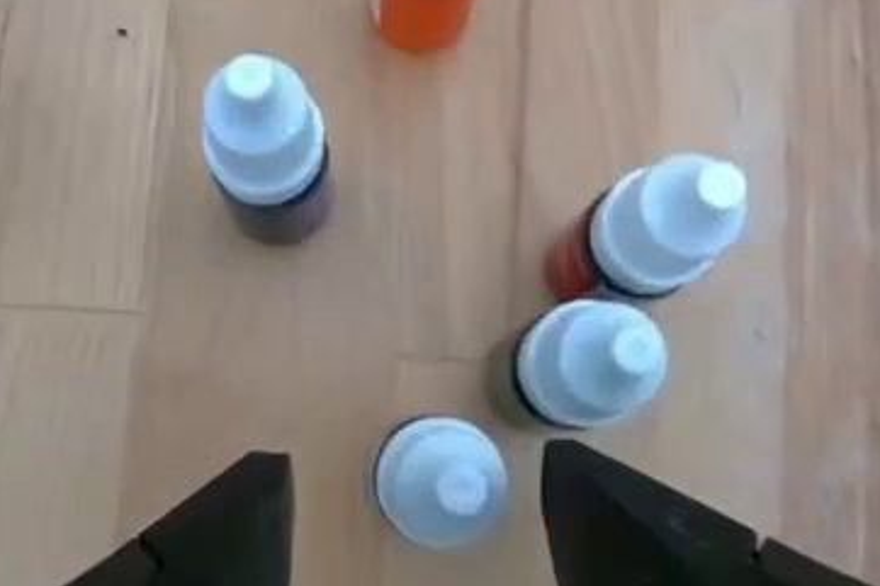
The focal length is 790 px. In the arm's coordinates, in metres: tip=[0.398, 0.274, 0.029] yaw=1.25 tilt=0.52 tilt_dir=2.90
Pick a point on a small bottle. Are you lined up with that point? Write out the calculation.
Small bottle: pixel (261, 127)
Where the gripper would land: (419, 469)
Gap right in the image ≈ -0.021 m
Gap up in the image ≈ 0.044 m
Image right, in the arm's axes = (cos(yaw), sin(yaw)) = (cos(1.25), sin(1.25)) = (0.315, 0.949)
Image up, in the arm's axes = (-sin(yaw), cos(yaw)) = (-0.949, 0.315)
Move = gap right · image right + gap up · image up = -0.021 · (0.315, 0.949) + 0.044 · (-0.949, 0.315) = (-0.048, -0.006) m
New position = tip + move = (0.398, 0.274) + (-0.048, -0.006) = (0.350, 0.268) m
Distance to move = √((-0.048)² + (-0.006)²) = 0.048 m
Lined up (within 0.02 m)? 0.048 ≥ 0.02, so no
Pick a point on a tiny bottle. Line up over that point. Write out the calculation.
Tiny bottle: pixel (574, 370)
Where the gripper would land: (419, 469)
Gap right in the image ≈ 0.020 m
Gap up in the image ≈ 0.013 m
Image right, in the arm's axes = (cos(yaw), sin(yaw)) = (cos(1.25), sin(1.25)) = (0.315, 0.949)
Image up, in the arm's axes = (-sin(yaw), cos(yaw)) = (-0.949, 0.315)
Move = gap right · image right + gap up · image up = 0.020 · (0.315, 0.949) + 0.013 · (-0.949, 0.315) = (-0.006, 0.023) m
New position = tip + move = (0.398, 0.274) + (-0.006, 0.023) = (0.392, 0.297) m
Distance to move = √((-0.006)² + 0.023²) = 0.024 m
Already lined up (within 0.02 m)? 0.024 ≥ 0.02, so no
